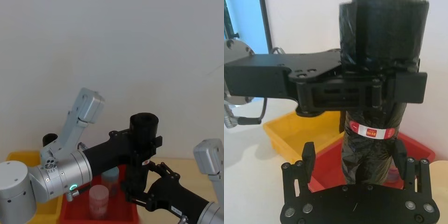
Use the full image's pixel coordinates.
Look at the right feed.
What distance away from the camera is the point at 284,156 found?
44.6 centimetres

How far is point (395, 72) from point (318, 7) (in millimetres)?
519

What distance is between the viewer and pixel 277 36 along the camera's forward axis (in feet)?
2.642

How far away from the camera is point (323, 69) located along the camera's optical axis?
0.370 feet

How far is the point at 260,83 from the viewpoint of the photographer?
0.136 metres

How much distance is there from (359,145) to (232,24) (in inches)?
65.21

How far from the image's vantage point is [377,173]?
0.160m

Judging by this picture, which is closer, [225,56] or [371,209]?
[371,209]

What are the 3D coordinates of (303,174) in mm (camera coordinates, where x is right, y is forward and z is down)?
(-25, 140, 47)

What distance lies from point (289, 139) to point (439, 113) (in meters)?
0.387

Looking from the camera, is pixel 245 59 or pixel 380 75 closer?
pixel 380 75

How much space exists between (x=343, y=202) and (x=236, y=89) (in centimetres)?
11.4

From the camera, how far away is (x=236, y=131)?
0.554 metres

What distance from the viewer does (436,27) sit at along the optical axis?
0.312m

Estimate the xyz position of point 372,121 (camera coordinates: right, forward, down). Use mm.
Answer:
(26, 127, 7)

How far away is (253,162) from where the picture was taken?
0.457 m

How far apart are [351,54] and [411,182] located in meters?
0.099

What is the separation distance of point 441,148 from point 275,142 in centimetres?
37.0

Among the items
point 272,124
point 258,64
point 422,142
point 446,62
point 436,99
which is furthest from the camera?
point 272,124

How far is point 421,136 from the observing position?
41.4 centimetres

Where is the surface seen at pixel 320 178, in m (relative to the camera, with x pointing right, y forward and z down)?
(-0.033, 0.408, 0.147)

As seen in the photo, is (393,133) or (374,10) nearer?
(374,10)

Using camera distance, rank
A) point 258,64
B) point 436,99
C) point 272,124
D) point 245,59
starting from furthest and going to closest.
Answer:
point 272,124, point 436,99, point 245,59, point 258,64
